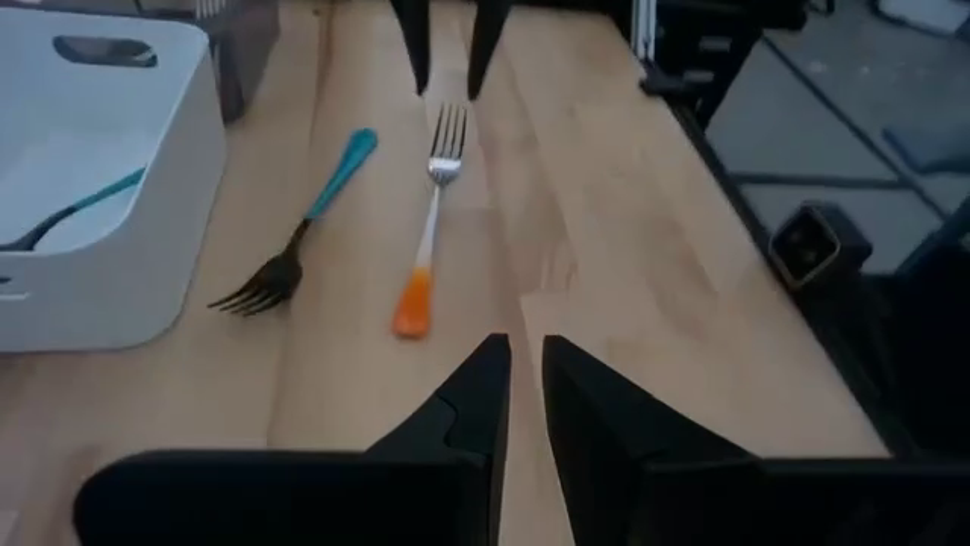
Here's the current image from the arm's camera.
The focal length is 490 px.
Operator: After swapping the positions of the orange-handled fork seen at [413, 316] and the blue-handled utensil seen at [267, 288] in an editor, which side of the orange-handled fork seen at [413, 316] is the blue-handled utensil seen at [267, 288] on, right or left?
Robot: Right
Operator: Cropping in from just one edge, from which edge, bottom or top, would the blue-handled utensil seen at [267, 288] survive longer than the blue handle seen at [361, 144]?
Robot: Top
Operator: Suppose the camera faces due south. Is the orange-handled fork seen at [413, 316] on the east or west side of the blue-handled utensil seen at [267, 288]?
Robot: West
